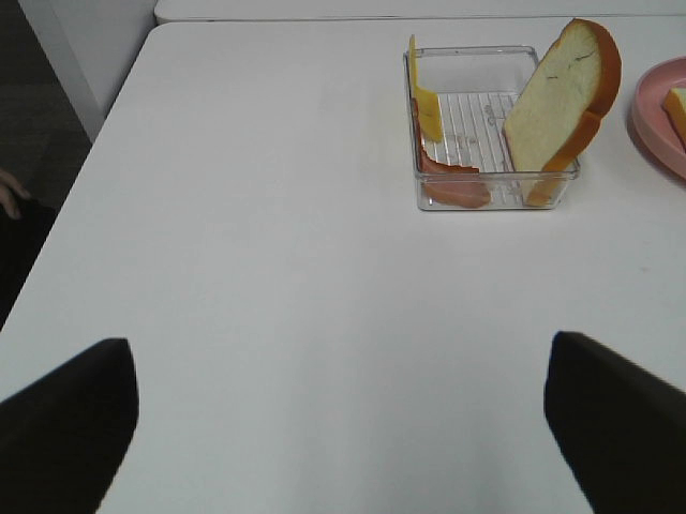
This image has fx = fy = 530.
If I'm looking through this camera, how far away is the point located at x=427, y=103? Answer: 554 millimetres
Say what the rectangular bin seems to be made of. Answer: It seems to be made of clear plastic.
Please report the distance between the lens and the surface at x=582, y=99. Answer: 404 millimetres
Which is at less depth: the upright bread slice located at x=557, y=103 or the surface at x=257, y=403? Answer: The surface at x=257, y=403
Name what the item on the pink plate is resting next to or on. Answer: On the pink plate
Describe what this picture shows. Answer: A white tabletop holds a clear bin with a slice of bread and other food-like items in it, beside a partly visible pink plate, with two dark gripper fingers at the bottom.
